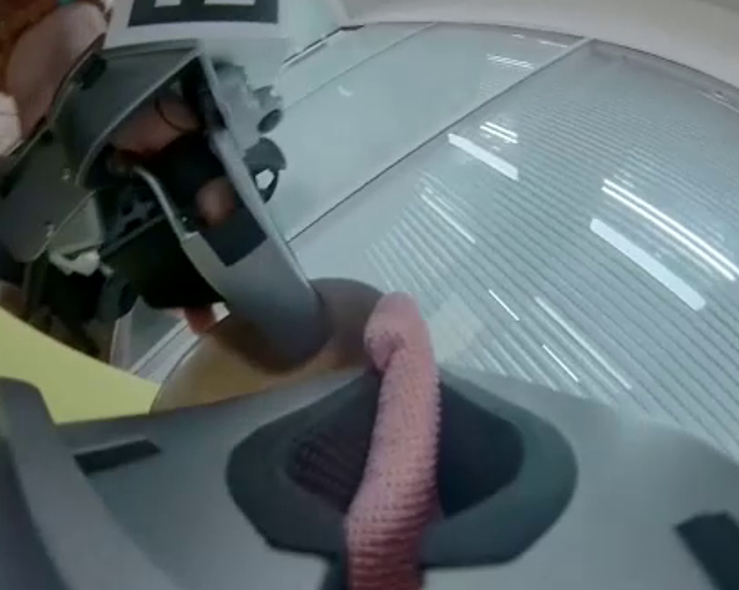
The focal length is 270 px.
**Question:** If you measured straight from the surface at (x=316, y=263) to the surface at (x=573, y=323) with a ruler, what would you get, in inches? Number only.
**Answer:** 22.2

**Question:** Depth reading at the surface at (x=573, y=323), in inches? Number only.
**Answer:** 14.6

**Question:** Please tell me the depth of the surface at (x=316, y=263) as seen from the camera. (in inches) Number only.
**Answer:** 26.8

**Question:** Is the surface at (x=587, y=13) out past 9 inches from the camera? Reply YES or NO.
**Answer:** YES

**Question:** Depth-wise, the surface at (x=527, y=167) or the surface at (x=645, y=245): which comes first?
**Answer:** surface at (x=645, y=245)

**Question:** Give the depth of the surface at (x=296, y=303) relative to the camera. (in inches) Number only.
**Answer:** 4.7

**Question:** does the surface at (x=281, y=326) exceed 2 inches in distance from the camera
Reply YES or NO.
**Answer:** YES

